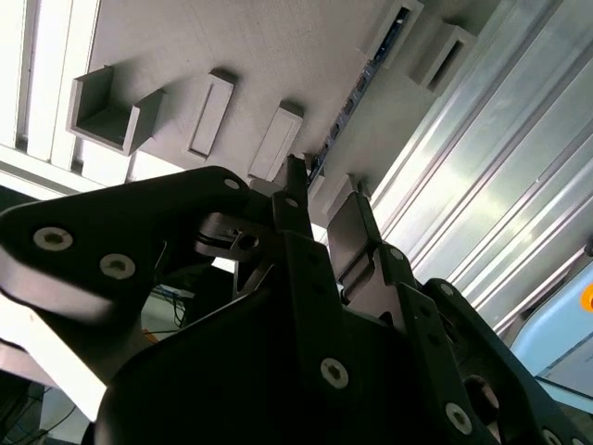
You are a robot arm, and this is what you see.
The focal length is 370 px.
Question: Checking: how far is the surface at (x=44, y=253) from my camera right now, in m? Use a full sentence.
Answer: The depth of the surface at (x=44, y=253) is 0.065 m.

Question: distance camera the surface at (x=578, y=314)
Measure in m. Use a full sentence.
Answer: The range from the camera to the surface at (x=578, y=314) is 0.295 m.

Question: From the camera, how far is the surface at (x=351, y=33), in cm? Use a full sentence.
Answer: In this image, the depth of the surface at (x=351, y=33) is roughly 21.7 cm.

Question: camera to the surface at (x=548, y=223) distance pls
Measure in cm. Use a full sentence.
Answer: Relative to the camera, the surface at (x=548, y=223) sits at a depth of 29.0 cm.

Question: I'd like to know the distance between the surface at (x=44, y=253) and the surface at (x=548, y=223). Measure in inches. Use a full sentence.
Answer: The vector from the surface at (x=44, y=253) to the surface at (x=548, y=223) has a length of 13.1 in.

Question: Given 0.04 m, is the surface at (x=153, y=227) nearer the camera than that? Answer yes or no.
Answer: No

